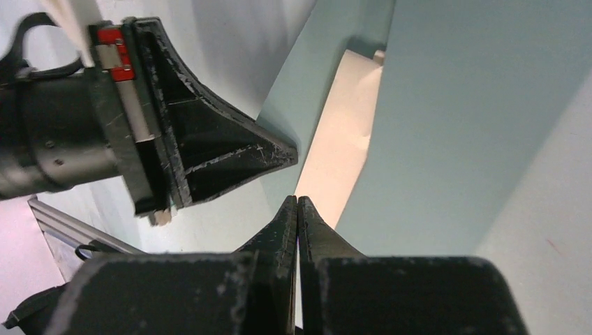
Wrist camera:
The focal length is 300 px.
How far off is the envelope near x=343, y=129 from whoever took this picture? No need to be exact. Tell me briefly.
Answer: That's 0.20 metres.
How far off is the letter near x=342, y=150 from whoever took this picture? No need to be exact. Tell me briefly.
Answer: That's 0.21 metres.
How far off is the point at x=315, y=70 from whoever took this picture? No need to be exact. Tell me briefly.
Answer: That's 0.20 metres.
